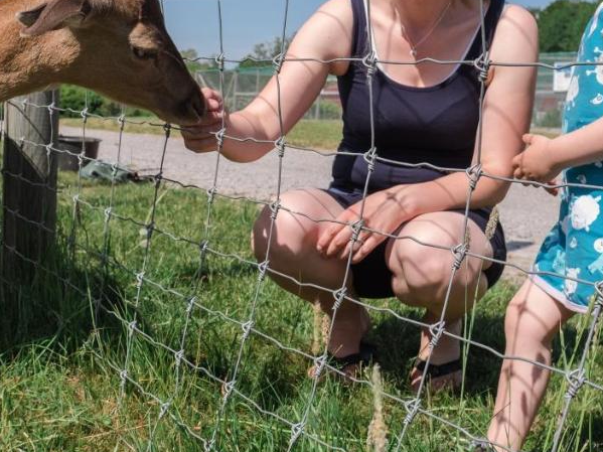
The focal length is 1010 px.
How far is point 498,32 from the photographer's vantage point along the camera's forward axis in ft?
9.55

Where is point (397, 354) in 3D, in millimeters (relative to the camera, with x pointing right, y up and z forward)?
(342, -463, 3656)

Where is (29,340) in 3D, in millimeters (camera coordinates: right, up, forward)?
(-916, -387, 3374)

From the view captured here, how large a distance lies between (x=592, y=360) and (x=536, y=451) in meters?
0.60

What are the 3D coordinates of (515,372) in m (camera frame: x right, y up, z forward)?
(0.53, -0.36, 2.51)

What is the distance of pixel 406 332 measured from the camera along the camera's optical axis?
12.9ft

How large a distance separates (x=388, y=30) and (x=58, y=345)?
146 cm

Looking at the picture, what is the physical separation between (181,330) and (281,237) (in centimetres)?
48

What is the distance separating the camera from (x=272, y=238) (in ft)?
10.7

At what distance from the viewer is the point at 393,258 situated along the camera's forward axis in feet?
10.3

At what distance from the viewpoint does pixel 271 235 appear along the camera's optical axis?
302cm

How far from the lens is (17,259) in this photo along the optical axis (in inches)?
153

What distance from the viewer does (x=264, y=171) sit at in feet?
37.5

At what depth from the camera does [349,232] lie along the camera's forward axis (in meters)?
3.01

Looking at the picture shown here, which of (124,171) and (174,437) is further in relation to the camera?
(124,171)

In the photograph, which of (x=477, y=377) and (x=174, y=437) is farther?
(x=477, y=377)

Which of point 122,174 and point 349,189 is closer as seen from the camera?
point 349,189

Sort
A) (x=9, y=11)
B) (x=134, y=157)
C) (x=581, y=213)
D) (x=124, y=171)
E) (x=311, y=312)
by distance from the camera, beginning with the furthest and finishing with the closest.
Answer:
(x=134, y=157) → (x=124, y=171) → (x=311, y=312) → (x=9, y=11) → (x=581, y=213)

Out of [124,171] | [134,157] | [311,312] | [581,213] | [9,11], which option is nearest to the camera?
[581,213]

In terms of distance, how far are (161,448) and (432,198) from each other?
114cm

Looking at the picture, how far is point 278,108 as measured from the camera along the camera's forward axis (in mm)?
3096

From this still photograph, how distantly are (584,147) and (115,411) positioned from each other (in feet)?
4.86

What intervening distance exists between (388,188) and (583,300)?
40.2 inches
